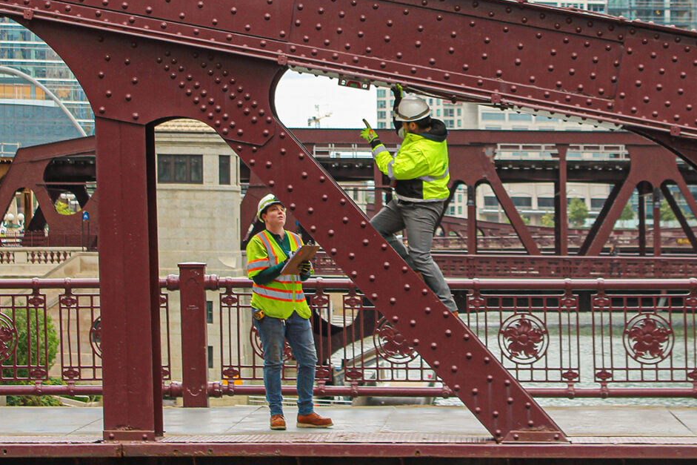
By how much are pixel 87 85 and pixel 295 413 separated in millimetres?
3438

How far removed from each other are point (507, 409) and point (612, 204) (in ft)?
128

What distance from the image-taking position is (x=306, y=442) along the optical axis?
6.89 metres

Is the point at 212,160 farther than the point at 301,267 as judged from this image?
Yes

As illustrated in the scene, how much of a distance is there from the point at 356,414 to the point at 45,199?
41.3 m

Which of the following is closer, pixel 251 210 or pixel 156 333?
pixel 156 333

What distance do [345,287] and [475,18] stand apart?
11.7ft

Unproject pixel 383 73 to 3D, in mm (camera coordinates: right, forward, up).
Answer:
(240, 6647, 1097)

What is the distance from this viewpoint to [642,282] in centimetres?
887

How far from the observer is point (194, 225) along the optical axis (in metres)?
38.7

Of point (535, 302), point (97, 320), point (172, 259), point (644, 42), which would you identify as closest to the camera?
point (644, 42)

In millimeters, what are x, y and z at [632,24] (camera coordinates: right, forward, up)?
(1958, 6617, 1428)

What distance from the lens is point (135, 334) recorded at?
6.94 meters

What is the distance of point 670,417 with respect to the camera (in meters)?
8.06

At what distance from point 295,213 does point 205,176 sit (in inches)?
1284

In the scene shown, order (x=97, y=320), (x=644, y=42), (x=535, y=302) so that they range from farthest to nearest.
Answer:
(x=535, y=302) → (x=97, y=320) → (x=644, y=42)

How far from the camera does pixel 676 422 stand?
782 cm

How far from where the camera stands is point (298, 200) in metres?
6.79

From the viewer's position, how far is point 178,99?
22.4 ft

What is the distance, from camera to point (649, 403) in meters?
13.9

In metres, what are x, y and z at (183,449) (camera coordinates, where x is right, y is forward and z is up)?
(-1.16, 6.87, -1.53)

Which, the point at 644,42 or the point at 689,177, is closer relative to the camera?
the point at 644,42

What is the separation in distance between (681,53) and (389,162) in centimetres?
218
